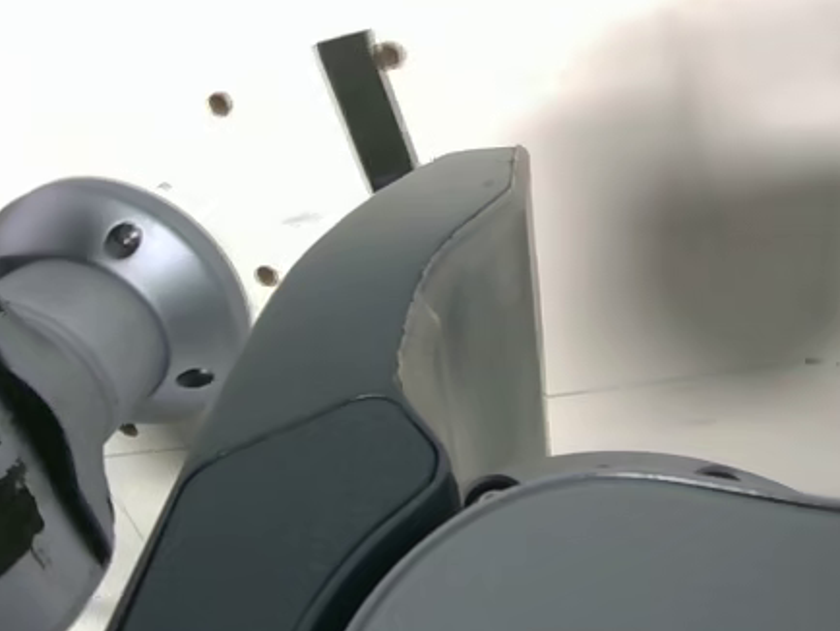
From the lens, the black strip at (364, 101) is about 25.1 centimeters away.
